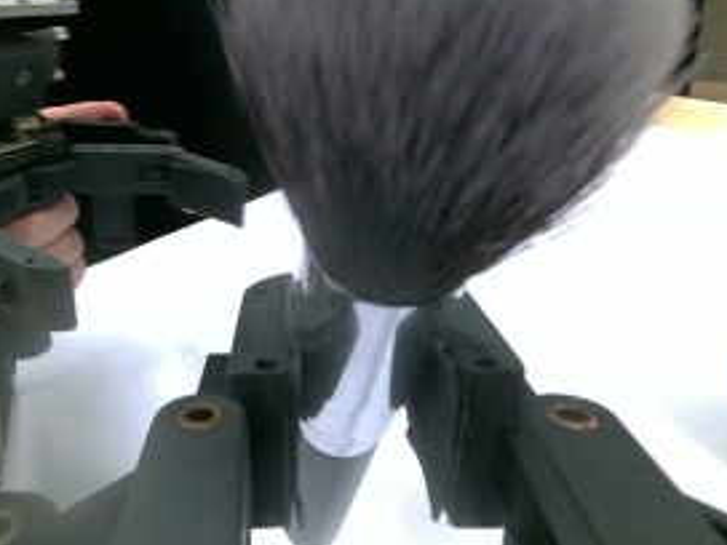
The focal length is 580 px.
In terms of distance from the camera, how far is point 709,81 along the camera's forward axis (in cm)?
159.8

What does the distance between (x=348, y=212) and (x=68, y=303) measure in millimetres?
127

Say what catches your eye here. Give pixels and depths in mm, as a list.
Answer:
- silver ferrule (348, 370): 84 mm

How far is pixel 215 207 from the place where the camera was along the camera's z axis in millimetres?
252

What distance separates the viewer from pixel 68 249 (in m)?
0.25

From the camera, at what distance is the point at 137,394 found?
0.33 meters

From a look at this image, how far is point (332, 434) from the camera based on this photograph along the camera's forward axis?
0.311ft

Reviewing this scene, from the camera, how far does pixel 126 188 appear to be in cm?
24.2

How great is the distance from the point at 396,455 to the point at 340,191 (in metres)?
0.21

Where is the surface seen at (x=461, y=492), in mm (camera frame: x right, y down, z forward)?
(13, 30, 80)

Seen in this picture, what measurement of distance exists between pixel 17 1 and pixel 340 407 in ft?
0.69

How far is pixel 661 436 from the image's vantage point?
237 millimetres

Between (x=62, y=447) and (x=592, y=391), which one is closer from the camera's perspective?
(x=592, y=391)

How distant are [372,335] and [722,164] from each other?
39.6 cm

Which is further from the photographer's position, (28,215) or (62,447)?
(62,447)

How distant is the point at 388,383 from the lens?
8.7cm

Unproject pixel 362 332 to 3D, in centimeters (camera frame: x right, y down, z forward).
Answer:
(0.0, 0.8, 7.9)

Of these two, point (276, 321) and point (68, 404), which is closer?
point (276, 321)
